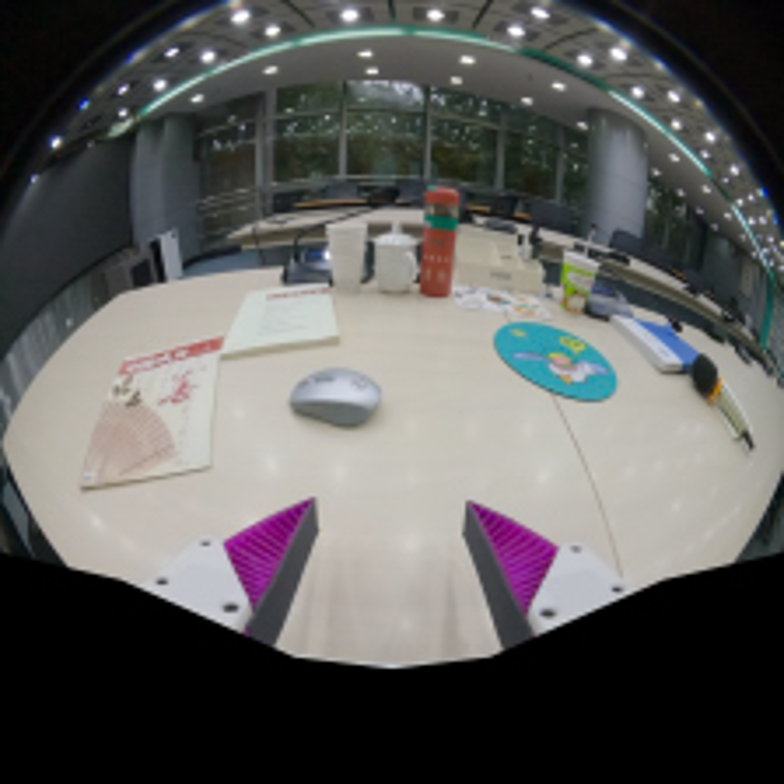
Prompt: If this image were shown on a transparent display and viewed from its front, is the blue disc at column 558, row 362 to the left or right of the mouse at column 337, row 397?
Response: right

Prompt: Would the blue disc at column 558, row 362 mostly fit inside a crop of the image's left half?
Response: no

